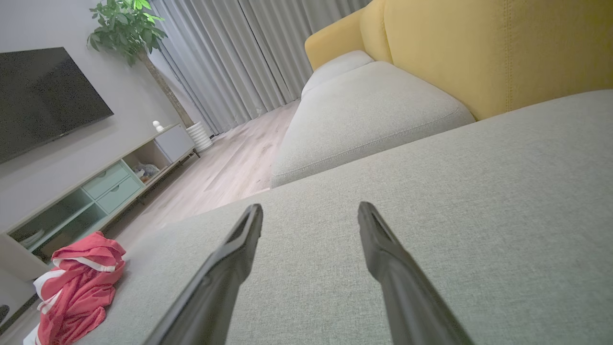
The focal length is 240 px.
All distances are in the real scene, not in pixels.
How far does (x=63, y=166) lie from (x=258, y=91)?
2.543 m

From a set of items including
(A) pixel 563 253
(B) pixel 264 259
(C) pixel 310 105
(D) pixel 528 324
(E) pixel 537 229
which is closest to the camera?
(D) pixel 528 324

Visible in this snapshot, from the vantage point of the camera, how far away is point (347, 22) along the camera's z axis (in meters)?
2.401

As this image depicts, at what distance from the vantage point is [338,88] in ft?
3.631

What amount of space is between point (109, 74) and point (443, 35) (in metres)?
3.395

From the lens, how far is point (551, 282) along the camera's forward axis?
0.166 metres

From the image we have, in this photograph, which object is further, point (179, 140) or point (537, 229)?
point (179, 140)

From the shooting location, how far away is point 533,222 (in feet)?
0.673

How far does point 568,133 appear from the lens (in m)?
0.276

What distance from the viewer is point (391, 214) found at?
0.927ft

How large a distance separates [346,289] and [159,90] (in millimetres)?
3924

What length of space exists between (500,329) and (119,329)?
1.507ft

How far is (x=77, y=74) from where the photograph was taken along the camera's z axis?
217.6 centimetres

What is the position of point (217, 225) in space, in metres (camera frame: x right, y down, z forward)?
(-0.175, 0.066, 0.465)

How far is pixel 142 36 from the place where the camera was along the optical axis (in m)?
2.667

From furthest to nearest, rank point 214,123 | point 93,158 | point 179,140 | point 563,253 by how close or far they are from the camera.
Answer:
point 214,123 → point 179,140 → point 93,158 → point 563,253

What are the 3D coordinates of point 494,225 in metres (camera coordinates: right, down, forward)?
(0.177, 0.032, 0.218)

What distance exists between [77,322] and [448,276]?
550 mm

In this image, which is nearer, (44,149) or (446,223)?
(446,223)

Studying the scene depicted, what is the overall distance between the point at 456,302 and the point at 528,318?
0.148 feet

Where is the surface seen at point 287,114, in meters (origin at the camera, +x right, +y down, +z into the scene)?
(-0.250, -0.994, 3.015)

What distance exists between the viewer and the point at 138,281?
42.6cm

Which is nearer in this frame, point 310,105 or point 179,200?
point 310,105
